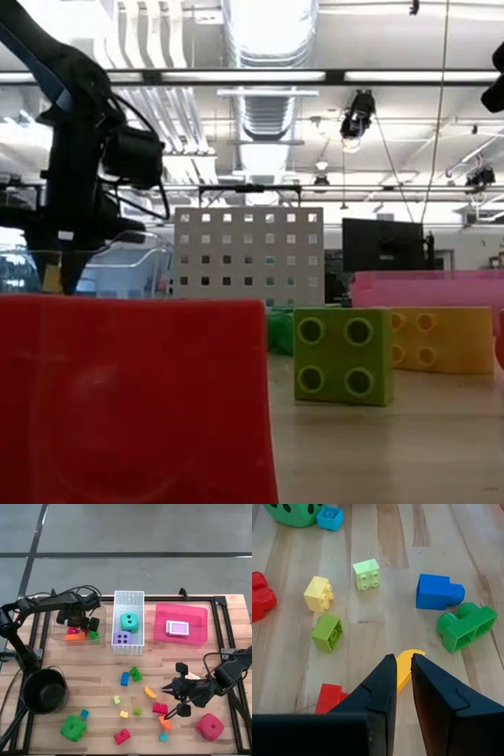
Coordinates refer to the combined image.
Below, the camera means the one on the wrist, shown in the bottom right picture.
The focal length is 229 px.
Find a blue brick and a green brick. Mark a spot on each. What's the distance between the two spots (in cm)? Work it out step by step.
Blue brick: at (438, 591), depth ~ 27.7 cm
Green brick: at (466, 624), depth ~ 25.2 cm
Offset in the image plane ~ 4.8 cm
Depth offset = 27.7 - 25.2 = 2.5 cm
Distance = sqrt(offset in the image plane**2 + depth offset**2) = sqrt(4.8**2 + 2.5**2) = 5.4 cm
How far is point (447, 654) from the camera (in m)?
0.268
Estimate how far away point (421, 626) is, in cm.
28.7
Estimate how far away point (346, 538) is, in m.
0.372
